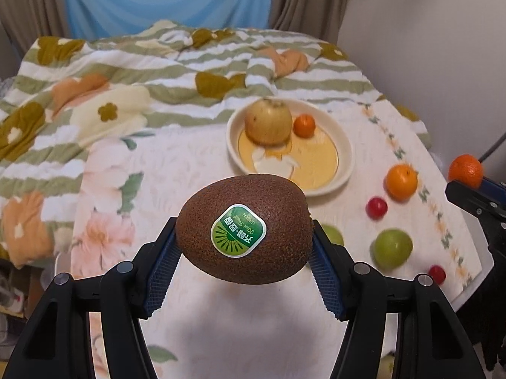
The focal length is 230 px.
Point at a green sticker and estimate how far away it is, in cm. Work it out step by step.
Location: (238, 230)
Opposite edges: (218, 251), (255, 213)
Size in pixels = sqrt((255 - 218)**2 + (251 - 213)**2) = 53 px
True size ~ 2.0 cm
Distance = focal length * true size / size in pixels = 230 * 2.0 / 53 = 8.7 cm
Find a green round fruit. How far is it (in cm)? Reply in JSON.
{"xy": [393, 245], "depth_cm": 22.9}
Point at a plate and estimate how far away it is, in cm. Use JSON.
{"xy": [324, 122], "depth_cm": 39.3}
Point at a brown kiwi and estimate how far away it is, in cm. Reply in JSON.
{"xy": [261, 241], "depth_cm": 8.3}
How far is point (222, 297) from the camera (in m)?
0.226
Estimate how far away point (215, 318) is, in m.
0.209
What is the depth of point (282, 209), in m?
0.089
